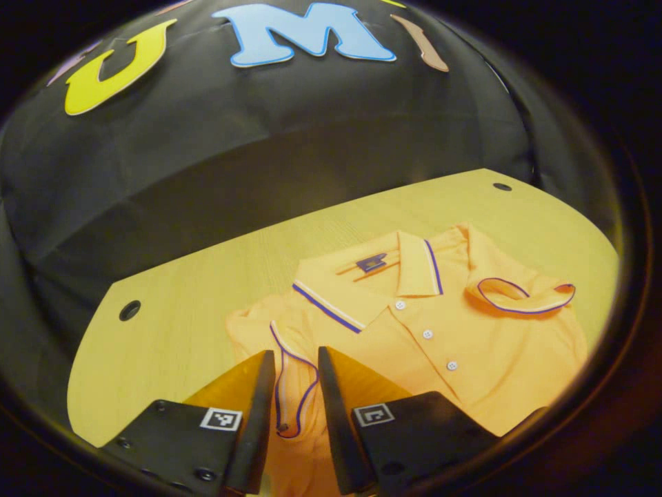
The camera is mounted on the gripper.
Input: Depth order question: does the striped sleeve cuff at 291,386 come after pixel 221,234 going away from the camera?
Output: No
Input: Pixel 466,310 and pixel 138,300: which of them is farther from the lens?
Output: Pixel 138,300
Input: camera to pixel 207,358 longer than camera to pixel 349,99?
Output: No
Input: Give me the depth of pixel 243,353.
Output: ~6.8 inches
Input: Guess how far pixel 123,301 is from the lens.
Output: ~10.8 inches
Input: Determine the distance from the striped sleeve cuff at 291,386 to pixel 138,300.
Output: ~13.4 inches
